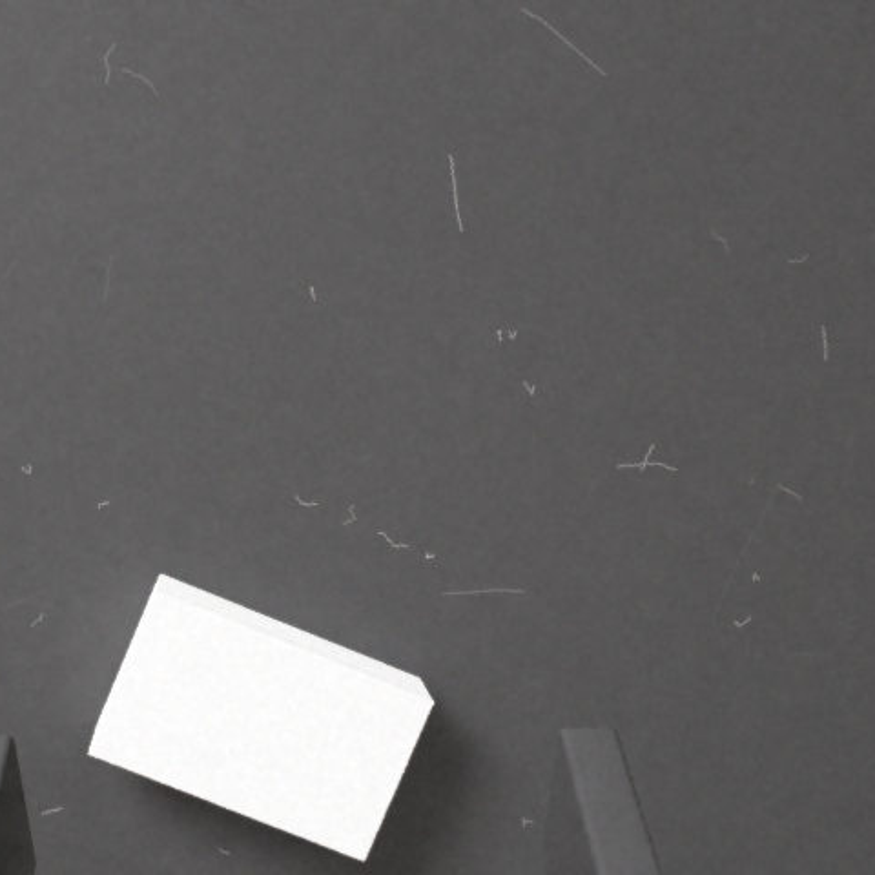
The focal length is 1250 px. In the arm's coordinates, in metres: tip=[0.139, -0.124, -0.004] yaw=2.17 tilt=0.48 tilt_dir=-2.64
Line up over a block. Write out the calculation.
Block: pixel (261, 719)
Going straight down, the gripper lands at: (269, 681)
Gap right in the picture ≈ -0.002 m
Gap up in the picture ≈ -0.006 m
Picture right, in the arm's axes = (cos(yaw), sin(yaw)) = (cos(2.17), sin(2.17)) = (-0.564, 0.826)
Picture up, in the arm's axes = (-sin(yaw), cos(yaw)) = (-0.826, -0.564)
Move = gap right × picture right + gap up × picture up = -0.002 × (-0.564, 0.826) + (-0.006) × (-0.826, -0.564) = (0.006, 0.002) m
New position = tip + move = (0.139, -0.124) + (0.006, 0.002) = (0.145, -0.122) m
Distance to move = √(0.006² + 0.002²) = 0.006 m
Already lined up (within 0.02 m)? 0.006 < 0.02, so yes
